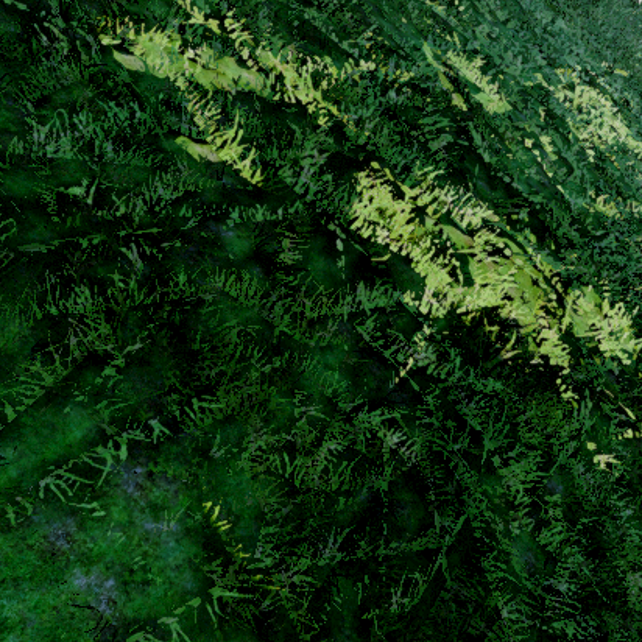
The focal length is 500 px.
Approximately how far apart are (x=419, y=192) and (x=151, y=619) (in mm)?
5060

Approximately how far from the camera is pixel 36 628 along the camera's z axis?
113 inches

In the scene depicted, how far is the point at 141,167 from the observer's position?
4.44m

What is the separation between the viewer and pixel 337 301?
15.6ft

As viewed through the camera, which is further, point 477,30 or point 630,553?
point 477,30

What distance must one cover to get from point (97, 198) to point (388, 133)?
3971mm

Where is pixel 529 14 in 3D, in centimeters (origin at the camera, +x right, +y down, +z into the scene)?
(569, -837, 1236)

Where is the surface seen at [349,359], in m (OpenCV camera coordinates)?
(0.27, 0.32, 4.47)

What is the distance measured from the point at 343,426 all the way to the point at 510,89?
8.04m

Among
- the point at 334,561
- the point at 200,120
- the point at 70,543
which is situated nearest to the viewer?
the point at 70,543

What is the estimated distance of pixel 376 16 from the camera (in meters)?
8.08

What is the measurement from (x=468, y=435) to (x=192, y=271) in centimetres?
290

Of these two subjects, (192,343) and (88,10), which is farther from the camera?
(88,10)

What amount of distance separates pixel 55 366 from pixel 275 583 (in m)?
1.95

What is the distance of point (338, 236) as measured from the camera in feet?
17.0

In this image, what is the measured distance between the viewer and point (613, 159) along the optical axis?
32.8 feet

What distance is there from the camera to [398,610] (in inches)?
147

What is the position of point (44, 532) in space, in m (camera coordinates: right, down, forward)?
(-1.52, 1.14, 3.06)

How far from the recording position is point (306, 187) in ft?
17.3

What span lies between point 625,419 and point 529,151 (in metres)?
4.82

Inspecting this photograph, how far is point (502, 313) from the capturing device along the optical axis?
5668 millimetres

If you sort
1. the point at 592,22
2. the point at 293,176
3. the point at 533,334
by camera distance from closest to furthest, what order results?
the point at 293,176
the point at 533,334
the point at 592,22

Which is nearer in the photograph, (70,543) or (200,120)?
(70,543)
